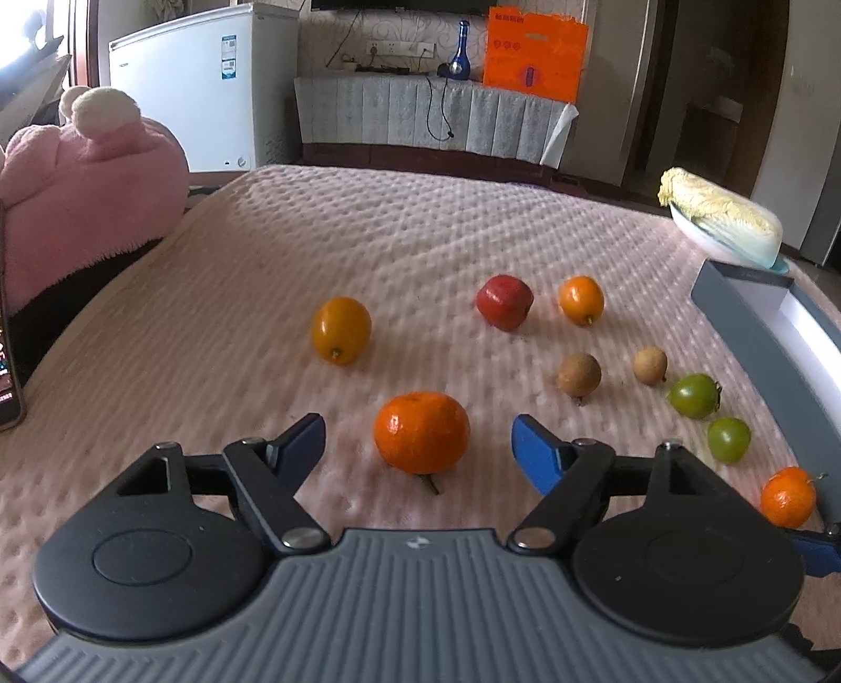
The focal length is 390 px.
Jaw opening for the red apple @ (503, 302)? 3.4 cm
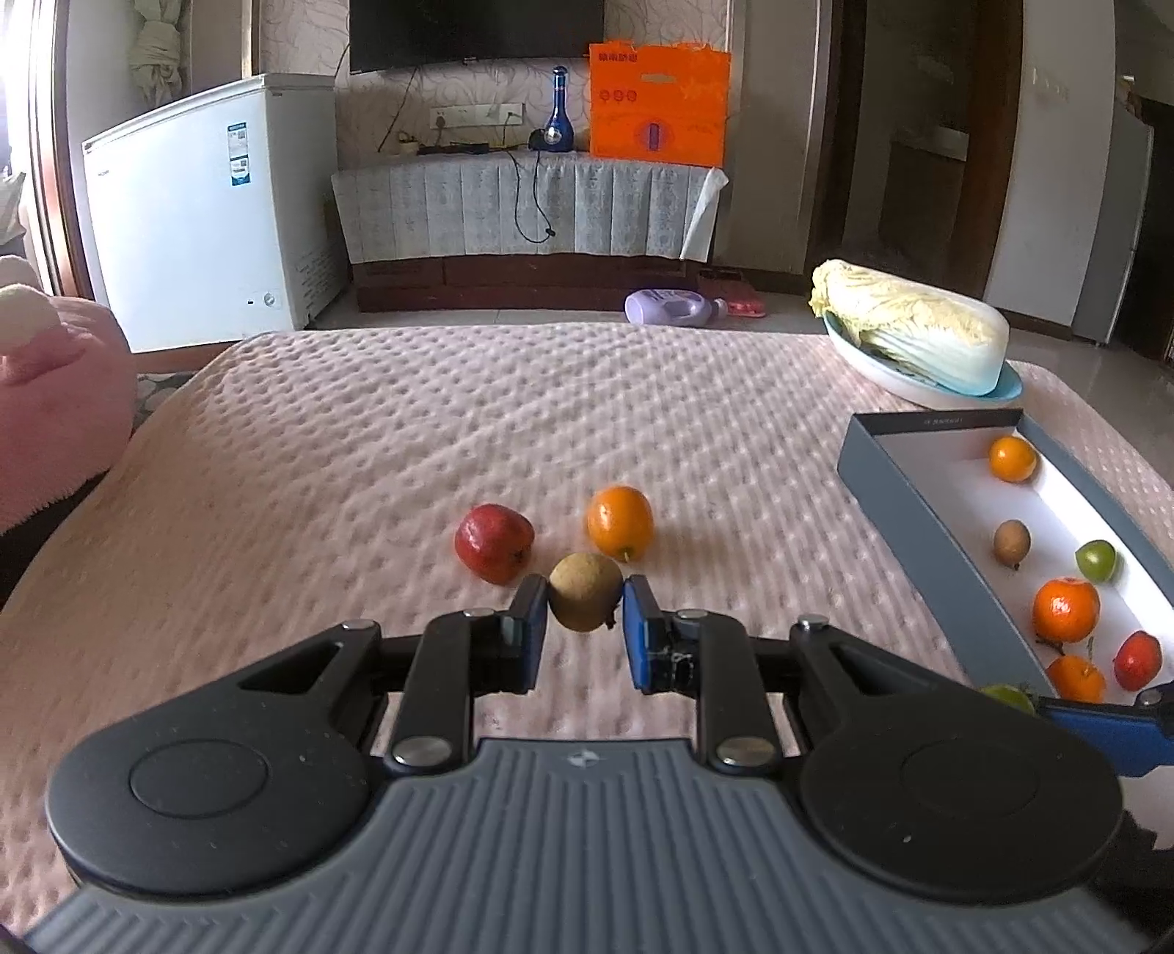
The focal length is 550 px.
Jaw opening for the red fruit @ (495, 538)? 3.5 cm
